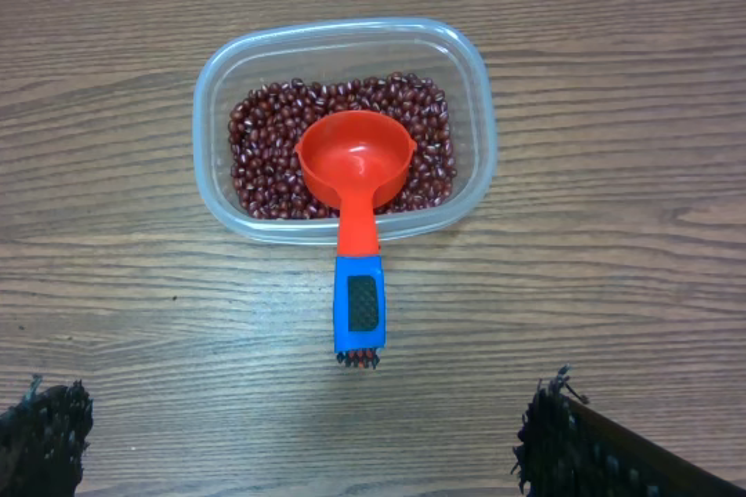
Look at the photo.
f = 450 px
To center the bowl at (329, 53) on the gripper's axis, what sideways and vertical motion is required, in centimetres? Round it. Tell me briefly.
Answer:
It's 1 centimetre right and 7 centimetres up.
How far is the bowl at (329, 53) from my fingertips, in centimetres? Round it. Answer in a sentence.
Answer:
The separation between the fingertips and the bowl at (329, 53) measures 22 centimetres.
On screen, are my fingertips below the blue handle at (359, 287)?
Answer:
Yes.
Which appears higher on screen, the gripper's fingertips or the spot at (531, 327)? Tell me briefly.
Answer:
The spot at (531, 327) is higher in the photo.
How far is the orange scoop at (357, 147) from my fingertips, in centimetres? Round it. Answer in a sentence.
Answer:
The separation between the fingertips and the orange scoop at (357, 147) measures 21 centimetres.
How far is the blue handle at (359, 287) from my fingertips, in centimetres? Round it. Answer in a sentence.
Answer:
The separation between the fingertips and the blue handle at (359, 287) measures 11 centimetres.
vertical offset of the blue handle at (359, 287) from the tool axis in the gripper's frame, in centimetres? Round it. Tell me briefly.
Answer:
It's 3 centimetres down.
